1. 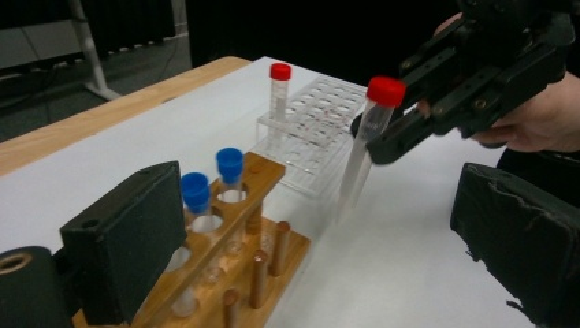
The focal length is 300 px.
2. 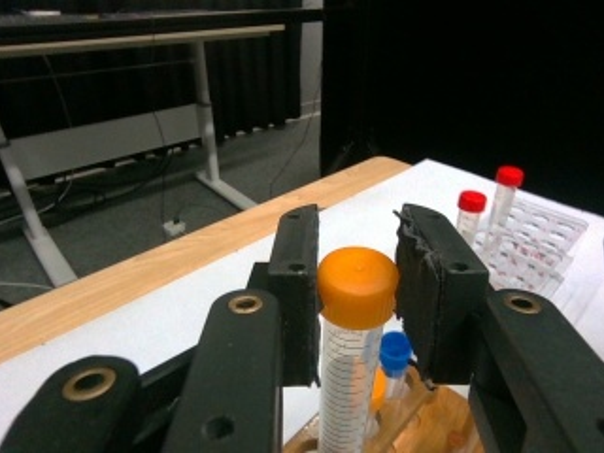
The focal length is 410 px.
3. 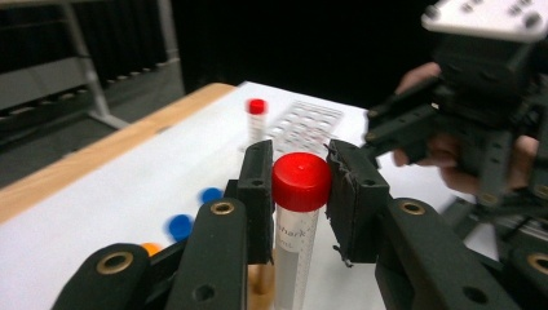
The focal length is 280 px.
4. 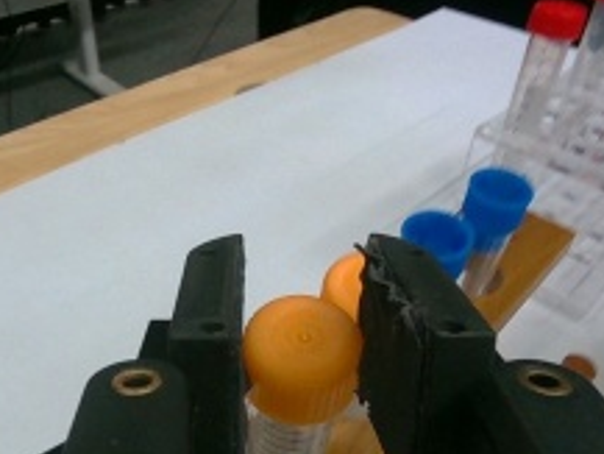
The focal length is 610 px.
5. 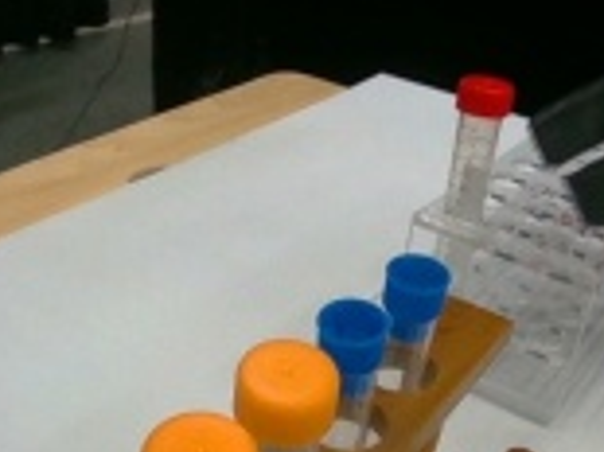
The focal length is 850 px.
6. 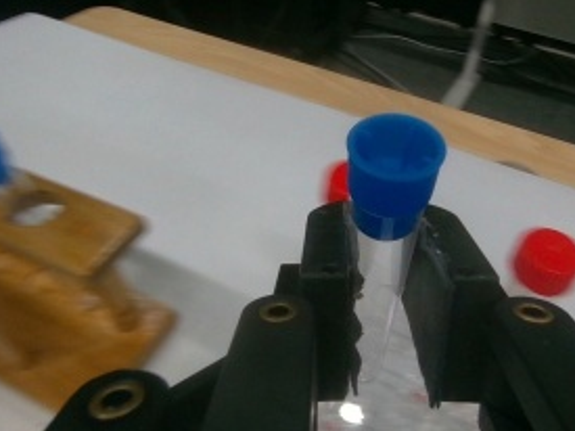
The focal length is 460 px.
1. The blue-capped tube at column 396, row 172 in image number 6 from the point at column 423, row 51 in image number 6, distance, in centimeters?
198.5 cm
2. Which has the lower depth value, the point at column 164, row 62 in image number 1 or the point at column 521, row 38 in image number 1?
the point at column 521, row 38 in image number 1
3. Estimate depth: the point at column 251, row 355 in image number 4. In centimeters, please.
8.4 cm
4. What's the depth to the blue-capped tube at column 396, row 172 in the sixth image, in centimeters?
6.1 cm
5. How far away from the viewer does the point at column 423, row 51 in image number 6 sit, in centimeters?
184.3 cm
